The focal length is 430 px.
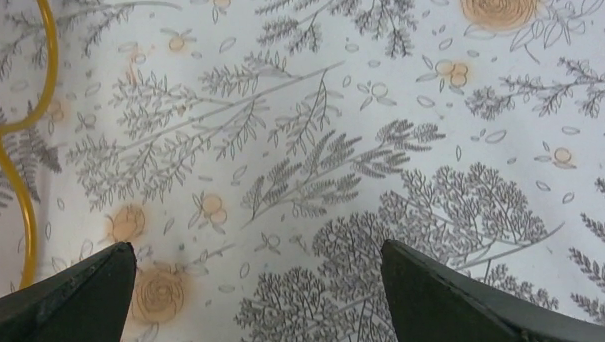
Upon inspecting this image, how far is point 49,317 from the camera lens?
8.3 cm

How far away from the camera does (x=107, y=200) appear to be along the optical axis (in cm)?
21.6

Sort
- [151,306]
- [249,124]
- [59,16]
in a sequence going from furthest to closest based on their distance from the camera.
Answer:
1. [59,16]
2. [249,124]
3. [151,306]

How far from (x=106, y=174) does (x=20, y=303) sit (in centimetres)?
14.6

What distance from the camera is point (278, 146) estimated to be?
226 mm

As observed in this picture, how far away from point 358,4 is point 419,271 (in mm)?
182

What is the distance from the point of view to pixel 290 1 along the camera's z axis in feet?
0.834

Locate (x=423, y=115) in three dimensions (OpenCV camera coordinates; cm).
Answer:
(6.1, -2.8, 23.2)

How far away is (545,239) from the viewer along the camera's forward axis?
8.36 inches

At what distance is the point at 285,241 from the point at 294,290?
2.4 centimetres

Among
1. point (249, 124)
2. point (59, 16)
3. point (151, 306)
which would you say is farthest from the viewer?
point (59, 16)

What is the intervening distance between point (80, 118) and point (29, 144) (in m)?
0.032

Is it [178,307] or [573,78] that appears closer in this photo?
[178,307]

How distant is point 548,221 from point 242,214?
0.146m

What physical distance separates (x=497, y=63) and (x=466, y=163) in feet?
0.195

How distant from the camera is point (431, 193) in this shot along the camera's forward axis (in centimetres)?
21.9

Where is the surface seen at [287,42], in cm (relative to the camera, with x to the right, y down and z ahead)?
(-0.9, -7.1, 24.6)

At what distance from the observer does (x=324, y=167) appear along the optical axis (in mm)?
223

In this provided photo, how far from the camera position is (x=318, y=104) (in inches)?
9.21

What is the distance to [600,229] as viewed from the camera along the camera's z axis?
21.4 cm

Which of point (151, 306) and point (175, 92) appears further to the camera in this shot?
point (175, 92)

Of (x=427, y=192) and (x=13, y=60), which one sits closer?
(x=427, y=192)

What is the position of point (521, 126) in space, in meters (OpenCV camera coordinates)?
(0.109, -0.022, 0.230)
